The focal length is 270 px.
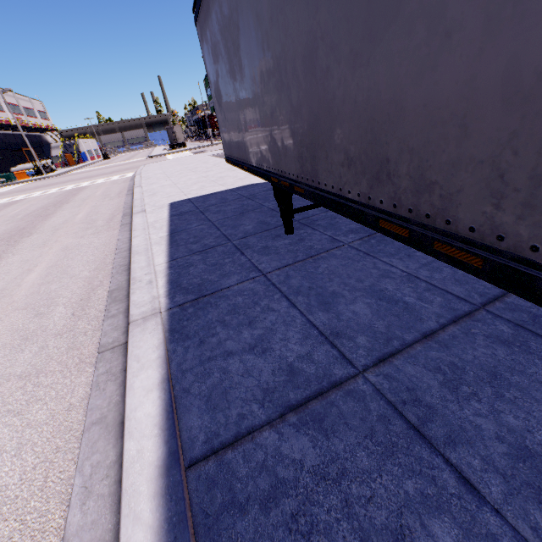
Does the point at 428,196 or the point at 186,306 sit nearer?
the point at 428,196

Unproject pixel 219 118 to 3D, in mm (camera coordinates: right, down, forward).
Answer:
(-1126, -3358, 5953)

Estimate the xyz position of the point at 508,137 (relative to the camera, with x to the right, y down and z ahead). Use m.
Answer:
(0.84, -0.47, 0.96)

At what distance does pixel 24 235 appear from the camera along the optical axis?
27.6 ft

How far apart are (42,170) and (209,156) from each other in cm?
3196

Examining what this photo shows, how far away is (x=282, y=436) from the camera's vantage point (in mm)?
1607

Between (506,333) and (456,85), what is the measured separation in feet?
5.95

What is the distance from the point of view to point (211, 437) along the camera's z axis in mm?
1672

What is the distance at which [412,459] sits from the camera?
1.40m

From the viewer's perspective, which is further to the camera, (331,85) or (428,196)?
(331,85)

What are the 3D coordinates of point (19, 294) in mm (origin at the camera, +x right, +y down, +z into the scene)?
(-4325, 400, 4652)

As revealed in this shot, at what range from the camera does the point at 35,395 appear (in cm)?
257

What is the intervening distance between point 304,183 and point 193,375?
79.4 inches

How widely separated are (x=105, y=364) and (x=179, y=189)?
826 cm

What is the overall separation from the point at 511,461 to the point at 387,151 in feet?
5.59

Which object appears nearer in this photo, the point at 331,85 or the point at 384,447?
the point at 384,447

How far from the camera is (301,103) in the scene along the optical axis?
231 centimetres

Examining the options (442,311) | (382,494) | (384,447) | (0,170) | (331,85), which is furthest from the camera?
(0,170)

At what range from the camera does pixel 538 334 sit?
194 centimetres

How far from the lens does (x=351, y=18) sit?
1.50m

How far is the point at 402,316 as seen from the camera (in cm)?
232

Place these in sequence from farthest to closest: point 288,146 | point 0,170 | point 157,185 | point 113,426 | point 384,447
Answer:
point 0,170, point 157,185, point 288,146, point 113,426, point 384,447

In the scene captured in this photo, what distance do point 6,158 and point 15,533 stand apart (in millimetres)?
65260
